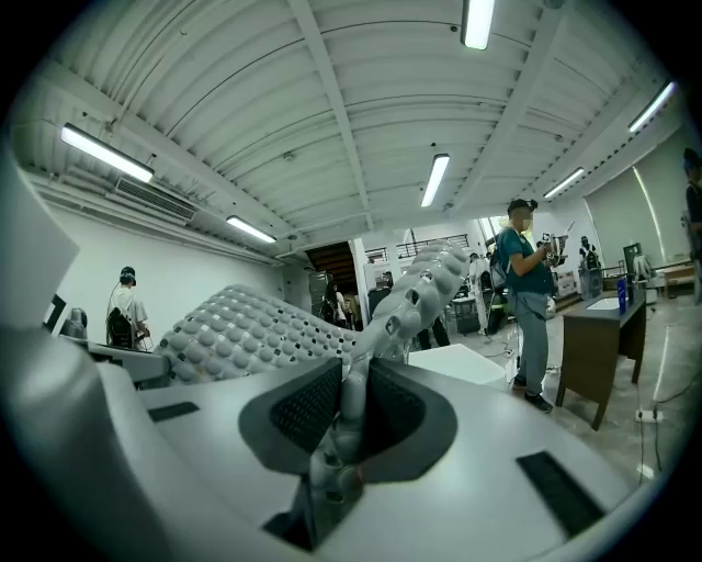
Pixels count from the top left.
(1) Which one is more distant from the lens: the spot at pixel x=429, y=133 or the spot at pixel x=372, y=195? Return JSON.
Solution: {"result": "spot at pixel x=372, y=195"}
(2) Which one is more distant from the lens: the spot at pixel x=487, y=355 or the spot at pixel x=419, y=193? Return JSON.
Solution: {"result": "spot at pixel x=419, y=193"}
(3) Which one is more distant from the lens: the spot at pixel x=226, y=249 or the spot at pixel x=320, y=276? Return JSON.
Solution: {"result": "spot at pixel x=320, y=276"}
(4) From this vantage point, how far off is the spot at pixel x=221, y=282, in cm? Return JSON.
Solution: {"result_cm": 295}
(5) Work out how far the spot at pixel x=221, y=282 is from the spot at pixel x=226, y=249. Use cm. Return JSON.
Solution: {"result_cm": 72}
